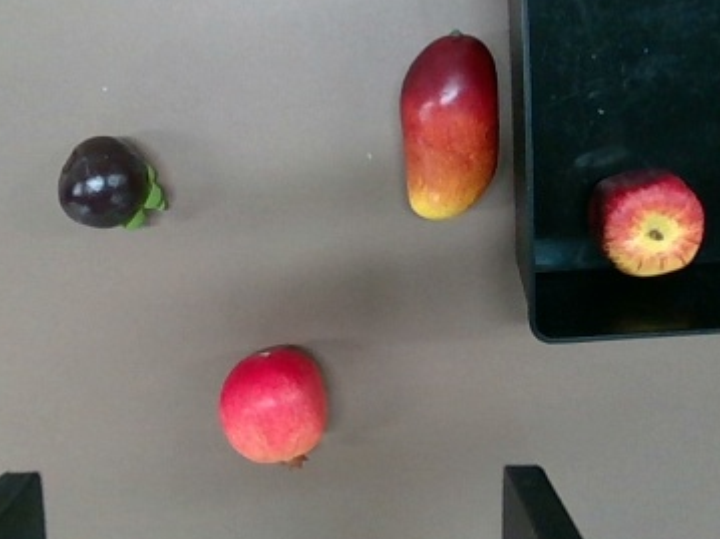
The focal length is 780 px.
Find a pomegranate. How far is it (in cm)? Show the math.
Pixel: (275, 405)
Opposite edges: (273, 347), (273, 463)
Size in the image = 463 - 347 = 116 px
True size ≈ 7.9 cm
Distance from the camera = focal length · true size / size in the image = 780 · 7.9 / 116 = 53.1 cm
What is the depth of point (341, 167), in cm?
55.1
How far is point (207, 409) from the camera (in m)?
0.60
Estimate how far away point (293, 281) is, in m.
0.57
